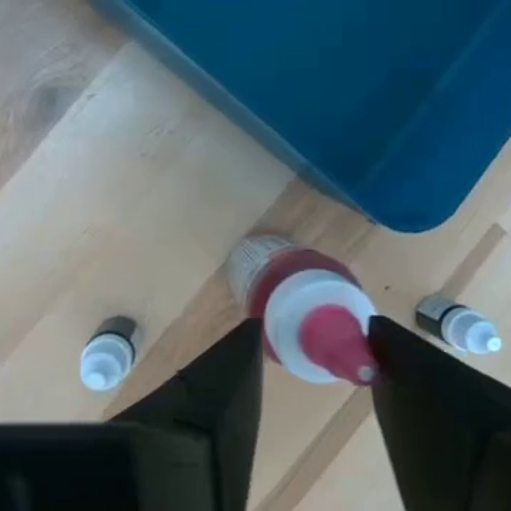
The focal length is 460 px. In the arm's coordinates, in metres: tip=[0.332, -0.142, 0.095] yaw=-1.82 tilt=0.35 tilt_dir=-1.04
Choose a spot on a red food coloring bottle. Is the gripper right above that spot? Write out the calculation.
Red food coloring bottle: at (295, 291)
Where the gripper would land: (319, 340)
Offset right in the picture ≈ -0.004 m
Offset up in the picture ≈ 0.011 m
Picture right, in the arm's axes = (cos(yaw), sin(yaw)) = (cos(-1.82), sin(-1.82)) = (-0.247, -0.969)
Picture up, in the arm's axes = (-sin(yaw), cos(yaw)) = (0.969, -0.247)
Move = offset right × picture right + offset up × picture up = -0.004 × (-0.247, -0.969) + 0.011 × (0.969, -0.247) = (0.012, 0.001) m
Target = tip + move = (0.332, -0.142) + (0.012, 0.001) = (0.344, -0.141) m
Length of the move = √(0.012² + 0.001²) = 0.012 m
Lined up (within 0.02 m)? 0.012 < 0.02, so yes
